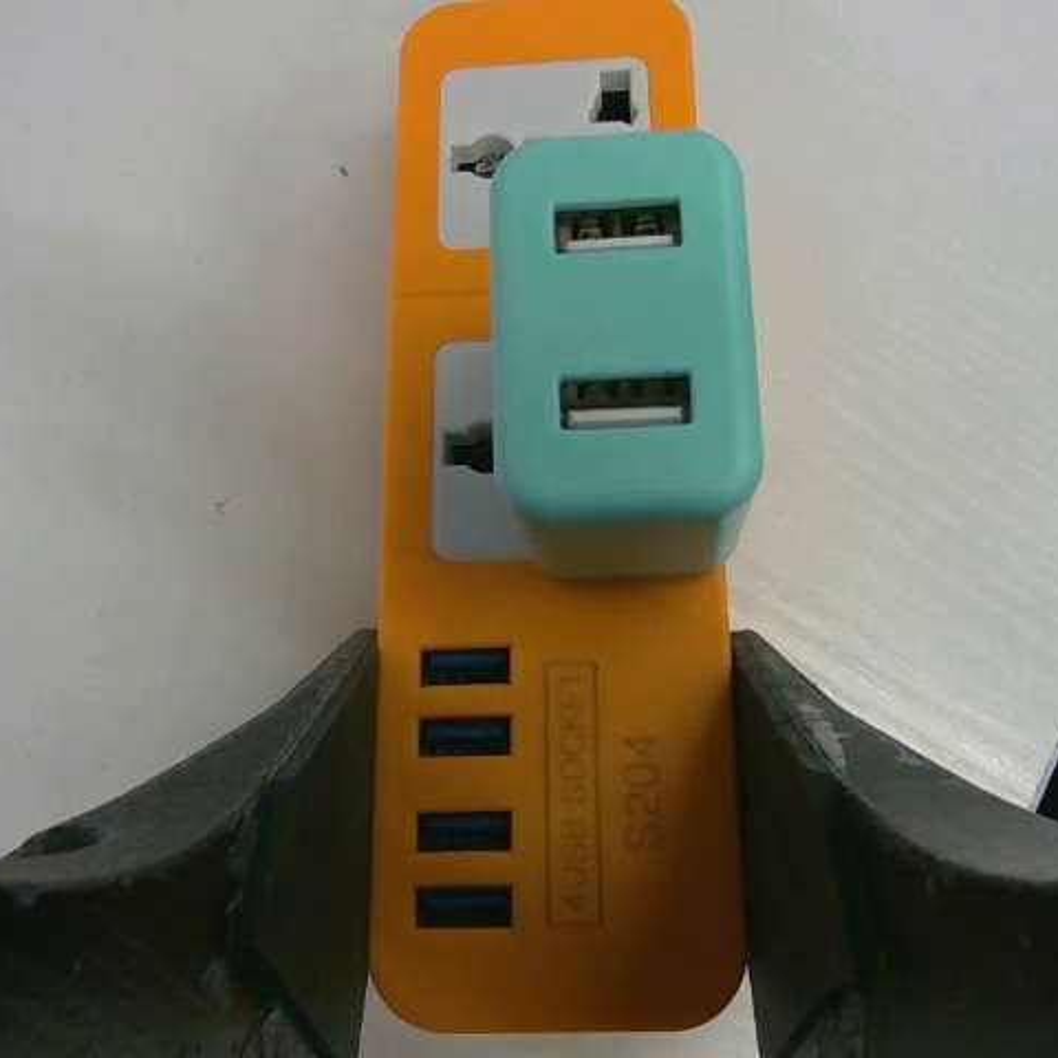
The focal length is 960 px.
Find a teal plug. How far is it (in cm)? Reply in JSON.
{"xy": [627, 391], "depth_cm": 9.1}
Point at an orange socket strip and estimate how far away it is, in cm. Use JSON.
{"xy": [616, 876], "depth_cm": 12.1}
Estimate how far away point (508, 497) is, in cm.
8.9
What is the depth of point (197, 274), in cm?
17.7
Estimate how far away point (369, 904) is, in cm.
11.9
